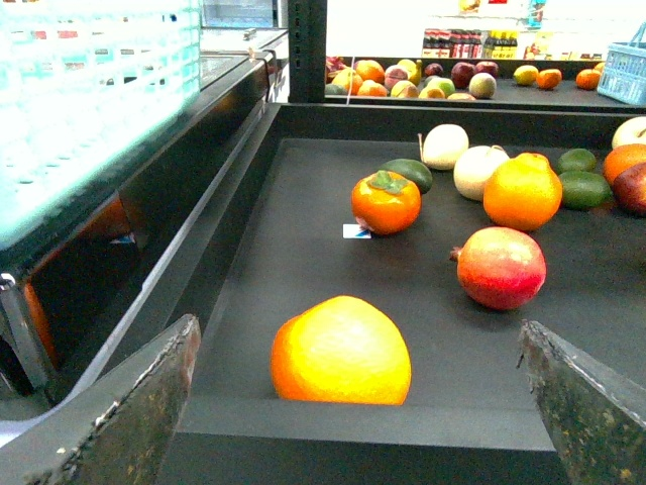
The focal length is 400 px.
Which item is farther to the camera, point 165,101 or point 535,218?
point 535,218

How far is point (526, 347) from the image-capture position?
97 millimetres

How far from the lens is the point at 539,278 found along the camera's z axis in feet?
1.236

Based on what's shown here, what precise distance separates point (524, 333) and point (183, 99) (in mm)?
420

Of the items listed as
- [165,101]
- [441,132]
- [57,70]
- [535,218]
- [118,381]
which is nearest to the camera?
[118,381]

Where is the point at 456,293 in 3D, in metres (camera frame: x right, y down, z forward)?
(0.146, 0.051, 0.437)

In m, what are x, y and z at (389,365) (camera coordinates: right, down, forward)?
(0.042, 0.075, 0.257)

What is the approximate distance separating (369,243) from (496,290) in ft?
0.626

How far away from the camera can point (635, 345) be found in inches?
14.81

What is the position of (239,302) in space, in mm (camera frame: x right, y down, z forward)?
(-87, 59, 424)

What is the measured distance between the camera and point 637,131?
28.80 inches

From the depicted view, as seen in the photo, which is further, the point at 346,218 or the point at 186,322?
the point at 346,218

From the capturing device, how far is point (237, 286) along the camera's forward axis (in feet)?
1.470

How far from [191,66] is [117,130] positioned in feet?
0.602

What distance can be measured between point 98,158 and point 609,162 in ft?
2.323

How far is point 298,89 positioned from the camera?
1.132 metres

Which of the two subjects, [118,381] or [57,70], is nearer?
[118,381]

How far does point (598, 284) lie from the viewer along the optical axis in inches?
17.98

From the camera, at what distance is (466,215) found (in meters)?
0.595

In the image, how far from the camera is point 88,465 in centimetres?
6.1

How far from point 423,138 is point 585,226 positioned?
1.178 ft

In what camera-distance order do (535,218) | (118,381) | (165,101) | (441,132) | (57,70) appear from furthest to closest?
(441,132), (535,218), (165,101), (57,70), (118,381)

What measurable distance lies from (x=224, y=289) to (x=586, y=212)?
543mm
